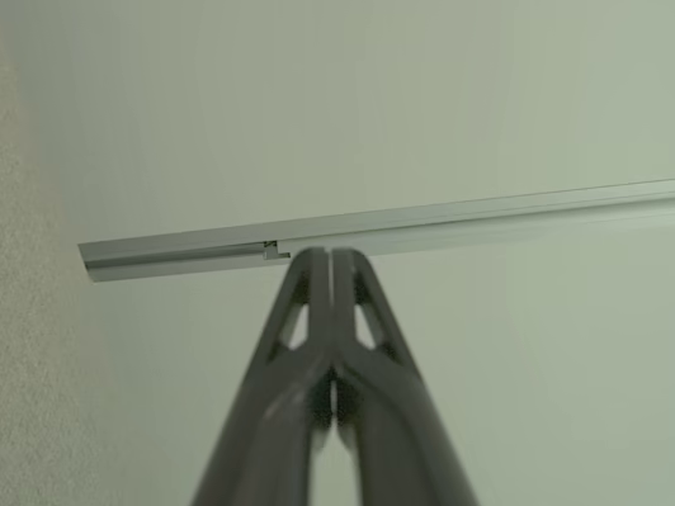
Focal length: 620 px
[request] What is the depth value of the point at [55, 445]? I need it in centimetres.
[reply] 35.4
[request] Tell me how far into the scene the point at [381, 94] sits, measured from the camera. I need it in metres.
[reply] 0.705
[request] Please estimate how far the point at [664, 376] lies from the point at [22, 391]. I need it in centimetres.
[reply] 93.6
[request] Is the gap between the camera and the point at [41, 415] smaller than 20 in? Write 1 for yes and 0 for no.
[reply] 1
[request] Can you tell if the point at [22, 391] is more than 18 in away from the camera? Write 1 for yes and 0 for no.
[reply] 0
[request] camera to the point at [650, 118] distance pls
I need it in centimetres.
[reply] 73.5
